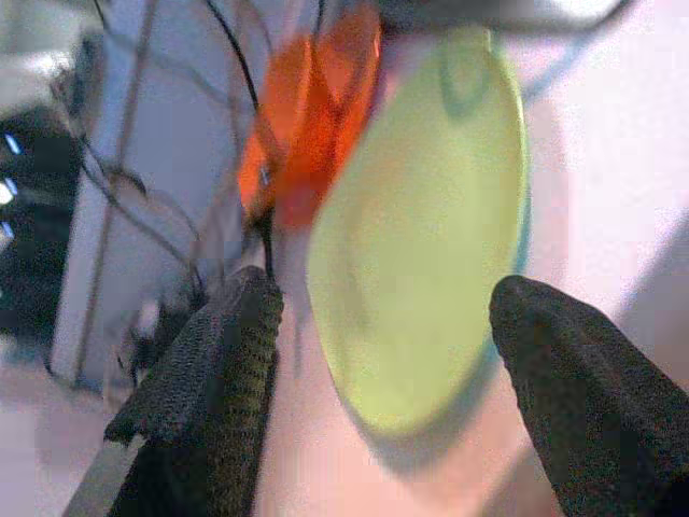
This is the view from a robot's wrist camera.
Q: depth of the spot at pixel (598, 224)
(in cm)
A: Approximately 17.3 cm
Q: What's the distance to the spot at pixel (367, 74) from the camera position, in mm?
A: Approximately 391 mm
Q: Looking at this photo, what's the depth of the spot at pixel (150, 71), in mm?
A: Approximately 530 mm
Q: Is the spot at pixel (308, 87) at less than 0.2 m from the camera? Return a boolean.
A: False
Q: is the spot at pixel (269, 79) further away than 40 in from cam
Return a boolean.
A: False
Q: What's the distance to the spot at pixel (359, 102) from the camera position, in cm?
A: Approximately 40.2 cm
